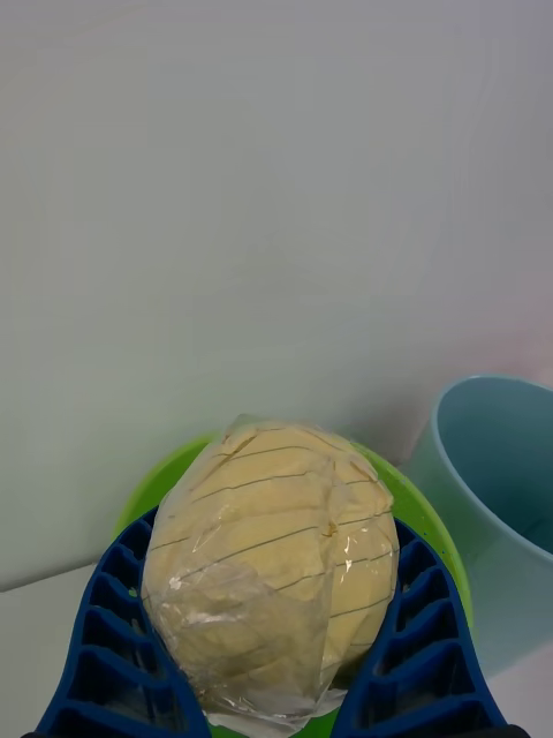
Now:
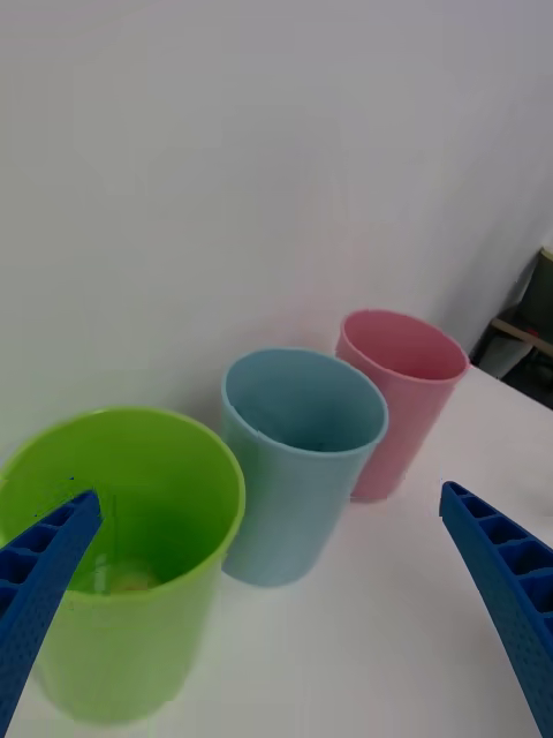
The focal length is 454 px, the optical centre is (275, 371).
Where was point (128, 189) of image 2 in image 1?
[359, 127]
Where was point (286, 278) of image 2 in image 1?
[517, 283]
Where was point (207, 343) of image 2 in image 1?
[398, 351]
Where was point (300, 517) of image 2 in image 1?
[504, 632]
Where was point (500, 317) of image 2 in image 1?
out of view
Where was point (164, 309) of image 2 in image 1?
[359, 300]
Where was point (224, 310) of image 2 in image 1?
[429, 313]
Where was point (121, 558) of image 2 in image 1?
hidden
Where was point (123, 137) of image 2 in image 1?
[373, 47]
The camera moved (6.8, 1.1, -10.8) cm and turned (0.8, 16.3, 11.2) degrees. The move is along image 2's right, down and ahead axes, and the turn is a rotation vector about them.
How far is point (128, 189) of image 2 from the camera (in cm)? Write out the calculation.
Same point in image 1: (359, 127)
Lens distortion: small
With the camera's turn undone = (359, 127) rotated by (-0.8, -16.3, -11.2) degrees = (181, 135)
Disparity in y = 135 - 189 = -54 px
Pixels from centre = 135 - 371 = -236 px
Depth = (focal length * move down - pixels from centre * move ahead) / disparity = (454 * 1.1 - (-236) * (-10.8)) / (-54) = (499.4 - 2548.8) / (-54) = -2049.4 / (-54) = 38.0 cm
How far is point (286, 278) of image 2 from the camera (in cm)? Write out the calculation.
Same point in image 1: (517, 283)
Lens distortion: small
With the camera's turn undone = (517, 283) rotated by (-0.8, -16.3, -11.2) degrees = (352, 268)
Disparity in x = 352 - 286 = 66 px
Pixels from centre = 352 - 275 = 77 px
Depth = (focal length * move right - pixels from centre * move ahead) / disparity = (454 * 6.8 - 77 * (-10.8)) / 66 = (3087.2 - (-831.6)) / 66 = 3918.8 / 66 = 59.4 cm
